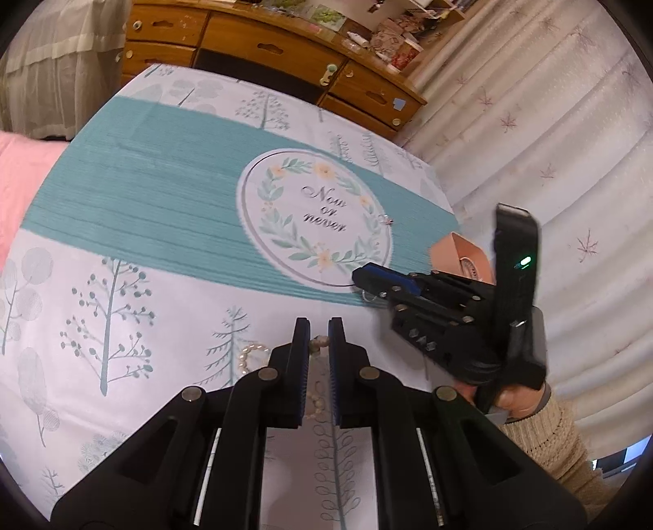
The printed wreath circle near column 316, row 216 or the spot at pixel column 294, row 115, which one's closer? printed wreath circle near column 316, row 216
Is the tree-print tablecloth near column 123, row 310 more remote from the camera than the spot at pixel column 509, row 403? yep
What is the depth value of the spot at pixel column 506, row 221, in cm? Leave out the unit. 11
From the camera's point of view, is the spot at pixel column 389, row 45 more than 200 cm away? nope
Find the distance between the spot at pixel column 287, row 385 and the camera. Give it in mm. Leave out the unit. 76
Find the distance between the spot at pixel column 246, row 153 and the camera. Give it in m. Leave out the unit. 0.28
